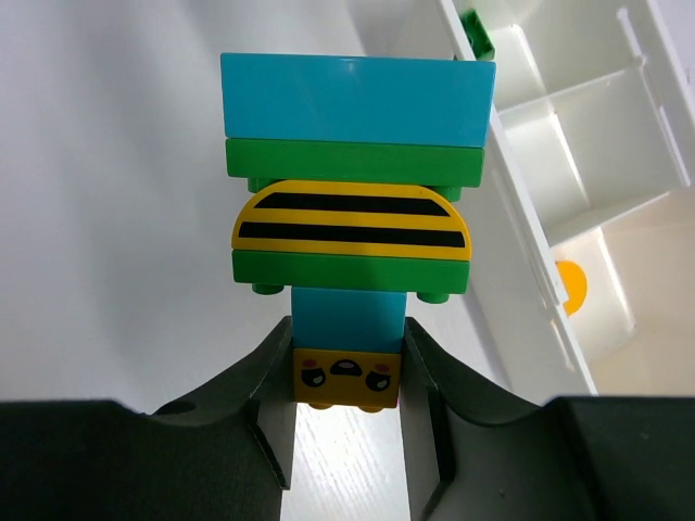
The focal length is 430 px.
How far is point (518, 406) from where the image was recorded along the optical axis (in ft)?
0.241

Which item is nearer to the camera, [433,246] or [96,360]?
[433,246]

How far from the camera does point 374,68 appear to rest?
97 millimetres

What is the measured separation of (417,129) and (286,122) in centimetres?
3.1

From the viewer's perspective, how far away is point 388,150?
103 mm

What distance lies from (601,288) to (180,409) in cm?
35.1

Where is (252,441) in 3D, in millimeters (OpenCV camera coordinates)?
(-18, 30, 73)

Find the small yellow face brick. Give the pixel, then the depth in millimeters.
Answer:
(345,377), 124 millimeters

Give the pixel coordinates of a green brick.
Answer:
(474, 33)

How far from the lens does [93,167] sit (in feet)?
0.818

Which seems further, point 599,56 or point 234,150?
point 599,56

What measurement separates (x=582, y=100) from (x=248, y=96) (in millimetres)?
300

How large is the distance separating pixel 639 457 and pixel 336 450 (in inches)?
10.53

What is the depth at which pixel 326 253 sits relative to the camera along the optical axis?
11.1 cm

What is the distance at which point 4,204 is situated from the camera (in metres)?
0.236

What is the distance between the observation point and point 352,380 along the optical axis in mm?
124

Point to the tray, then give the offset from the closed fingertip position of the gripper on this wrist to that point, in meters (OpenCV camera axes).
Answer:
(586, 152), offset (0.181, -0.109, 0.177)

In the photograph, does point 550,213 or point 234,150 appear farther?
point 550,213

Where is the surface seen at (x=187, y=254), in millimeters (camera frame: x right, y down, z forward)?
(-102, -7, 260)

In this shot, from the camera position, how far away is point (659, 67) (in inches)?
10.28
